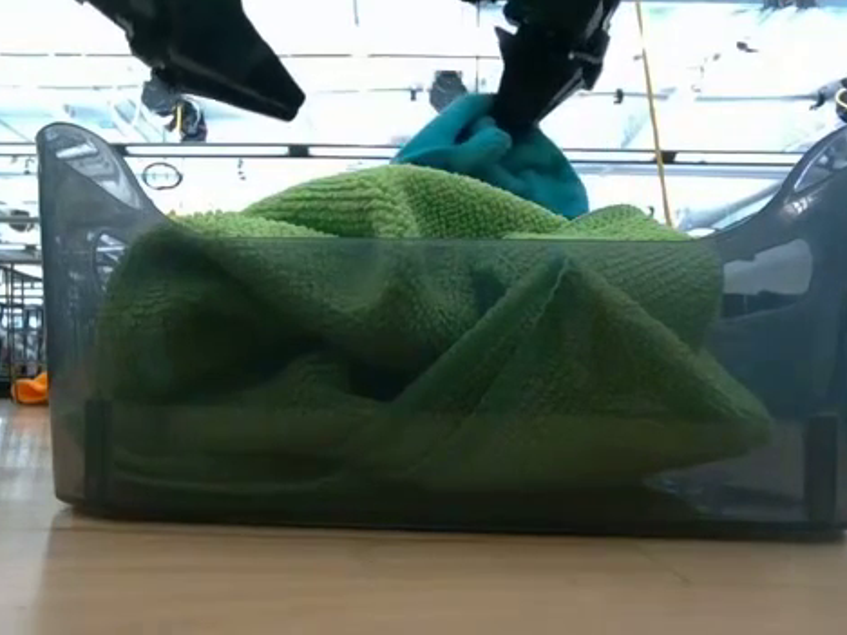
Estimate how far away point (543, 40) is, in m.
0.351
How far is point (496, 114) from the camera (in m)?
0.391
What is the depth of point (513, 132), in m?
0.391
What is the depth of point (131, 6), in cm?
27.3
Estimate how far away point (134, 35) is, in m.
0.340
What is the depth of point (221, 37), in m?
0.330
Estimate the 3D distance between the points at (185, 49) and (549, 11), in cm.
19.1
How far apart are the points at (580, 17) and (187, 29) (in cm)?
19.9
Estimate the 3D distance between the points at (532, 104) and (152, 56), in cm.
25.5
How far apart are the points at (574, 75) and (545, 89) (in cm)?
1.9
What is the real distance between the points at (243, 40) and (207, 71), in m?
0.027
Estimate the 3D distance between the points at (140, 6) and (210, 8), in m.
0.057
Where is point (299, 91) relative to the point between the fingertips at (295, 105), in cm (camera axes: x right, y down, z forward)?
0.5, -0.2, -2.0
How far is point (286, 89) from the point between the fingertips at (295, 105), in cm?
2.4
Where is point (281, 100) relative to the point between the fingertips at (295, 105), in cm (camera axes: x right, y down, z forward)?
-0.5, 0.5, -2.3
